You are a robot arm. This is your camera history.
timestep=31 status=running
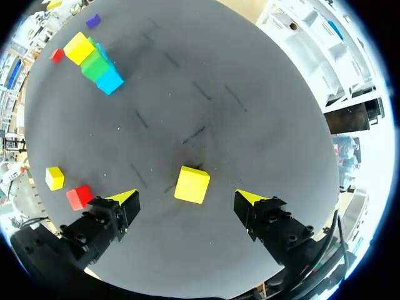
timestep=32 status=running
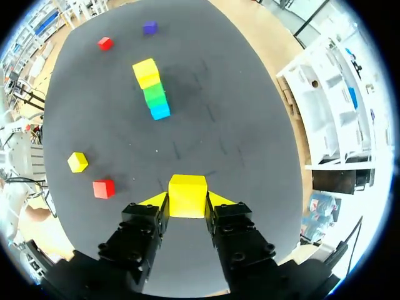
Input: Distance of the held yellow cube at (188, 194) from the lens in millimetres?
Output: Close to 96 millimetres.
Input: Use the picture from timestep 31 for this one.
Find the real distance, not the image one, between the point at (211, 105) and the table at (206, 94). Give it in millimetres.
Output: About 17 millimetres, straight-line.
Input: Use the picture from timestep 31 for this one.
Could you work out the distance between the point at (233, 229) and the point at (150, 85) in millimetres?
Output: The distance is about 235 millimetres.
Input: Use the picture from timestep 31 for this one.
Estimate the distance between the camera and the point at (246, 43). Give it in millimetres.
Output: 166 millimetres.
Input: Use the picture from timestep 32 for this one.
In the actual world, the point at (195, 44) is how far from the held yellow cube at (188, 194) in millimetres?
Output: Roughly 344 millimetres in a straight line.
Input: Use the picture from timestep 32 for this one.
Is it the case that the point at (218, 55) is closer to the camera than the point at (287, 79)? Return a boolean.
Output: true
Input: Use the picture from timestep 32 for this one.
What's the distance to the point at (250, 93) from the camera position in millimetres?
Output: Looks like 265 millimetres.
